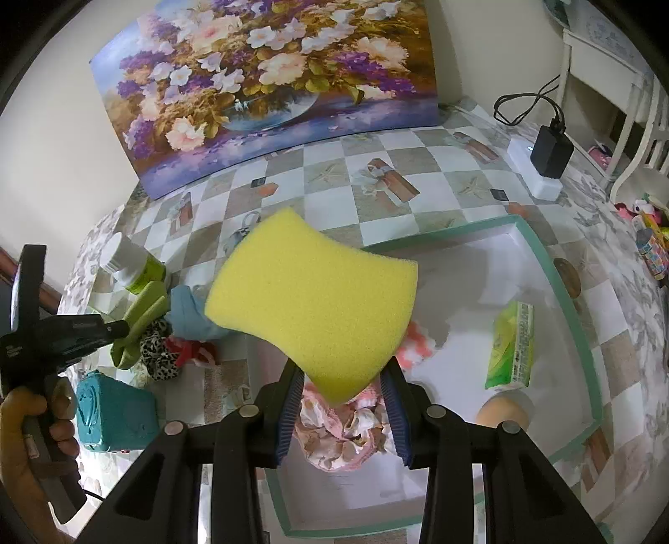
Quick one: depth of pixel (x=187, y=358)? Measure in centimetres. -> ~20.6 centimetres
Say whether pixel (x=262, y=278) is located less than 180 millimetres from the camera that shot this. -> yes
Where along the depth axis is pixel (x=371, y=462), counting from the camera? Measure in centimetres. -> ~17.3 centimetres
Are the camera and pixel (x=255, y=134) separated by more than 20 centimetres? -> yes
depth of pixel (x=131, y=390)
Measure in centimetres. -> ~19.3 centimetres
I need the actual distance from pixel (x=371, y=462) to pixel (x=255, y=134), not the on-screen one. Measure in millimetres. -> ~476 millimetres
